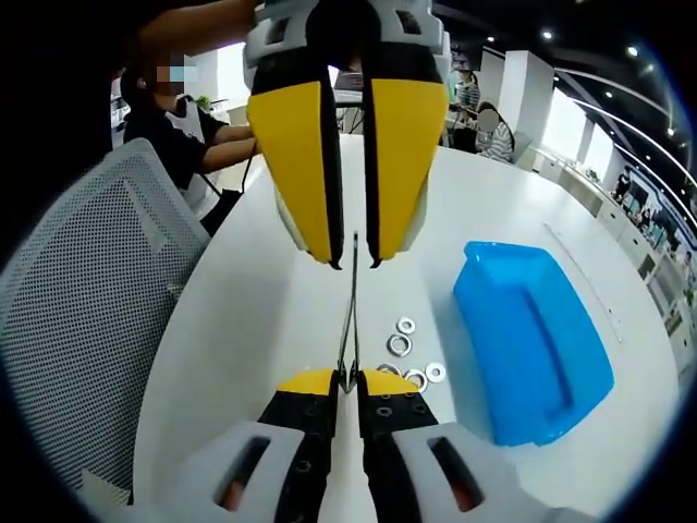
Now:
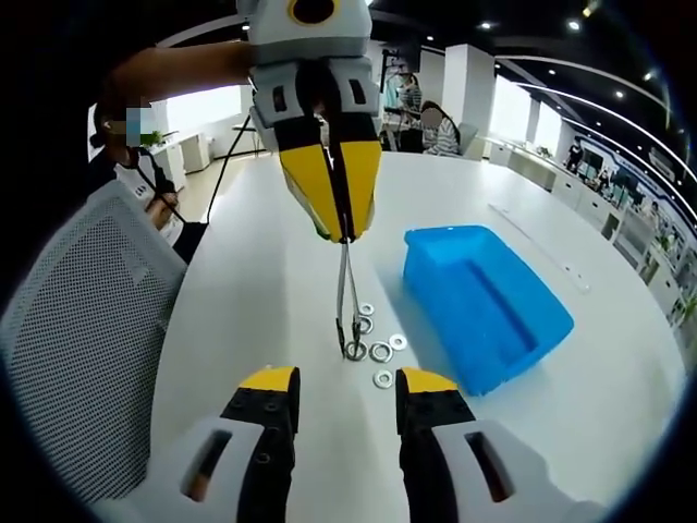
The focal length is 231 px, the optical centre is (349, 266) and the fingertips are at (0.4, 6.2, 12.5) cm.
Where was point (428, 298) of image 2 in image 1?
[476, 324]
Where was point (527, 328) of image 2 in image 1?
[568, 377]
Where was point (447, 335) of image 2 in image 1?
[489, 373]
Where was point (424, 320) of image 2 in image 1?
[469, 352]
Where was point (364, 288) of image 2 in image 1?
[408, 299]
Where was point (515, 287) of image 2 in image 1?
[566, 326]
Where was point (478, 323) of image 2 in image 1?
[524, 363]
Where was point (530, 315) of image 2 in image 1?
[575, 364]
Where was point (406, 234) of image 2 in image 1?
[467, 245]
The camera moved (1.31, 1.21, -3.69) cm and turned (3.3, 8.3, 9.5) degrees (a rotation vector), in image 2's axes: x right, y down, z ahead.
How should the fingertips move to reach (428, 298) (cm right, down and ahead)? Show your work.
Match in image 1: (476, 324)
Lens distortion: too large to triangulate
Depth: about 20.2 cm
Right of the camera: about 7.3 cm
Down from the camera: about 2.9 cm
Offset = (right, down, depth) - fingertips = (7.3, 2.9, 20.2) - (0.4, 6.2, 12.5) = (6.9, -3.3, 7.7) cm
Would closing now pinch that exact spot? no
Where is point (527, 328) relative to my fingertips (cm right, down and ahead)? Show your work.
Match in image 1: (568, 377)
Lens distortion: too large to triangulate
Depth: about 18.5 cm
Right of the camera: about 19.0 cm
Down from the camera: about 6.6 cm
Offset = (right, down, depth) - fingertips = (19.0, 6.6, 18.5) - (0.4, 6.2, 12.5) = (18.6, 0.4, 6.0) cm
Would closing now pinch that exact spot? no
